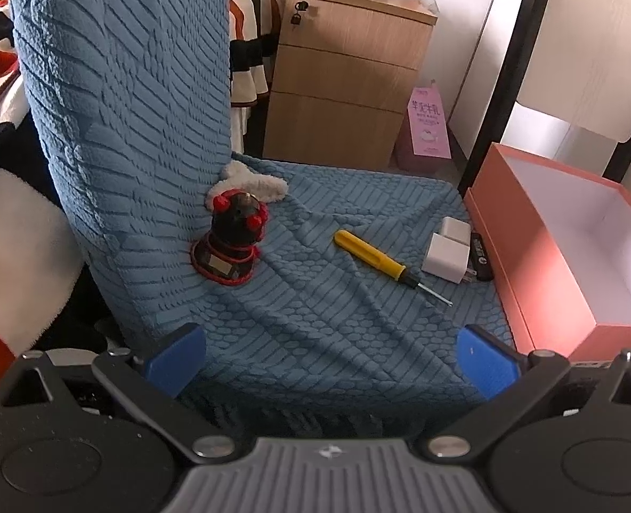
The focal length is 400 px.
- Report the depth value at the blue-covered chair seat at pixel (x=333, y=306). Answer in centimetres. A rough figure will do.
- About 43 cm
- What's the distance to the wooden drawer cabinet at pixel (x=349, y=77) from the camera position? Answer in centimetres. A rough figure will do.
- About 105 cm
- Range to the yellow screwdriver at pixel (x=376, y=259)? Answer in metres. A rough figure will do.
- About 0.47 m
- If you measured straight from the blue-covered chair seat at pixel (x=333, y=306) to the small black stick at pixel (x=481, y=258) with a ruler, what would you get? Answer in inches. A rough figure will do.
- About 9 in
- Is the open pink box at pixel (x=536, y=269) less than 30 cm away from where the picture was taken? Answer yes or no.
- No
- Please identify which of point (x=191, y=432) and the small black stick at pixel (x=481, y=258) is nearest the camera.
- Point (x=191, y=432)
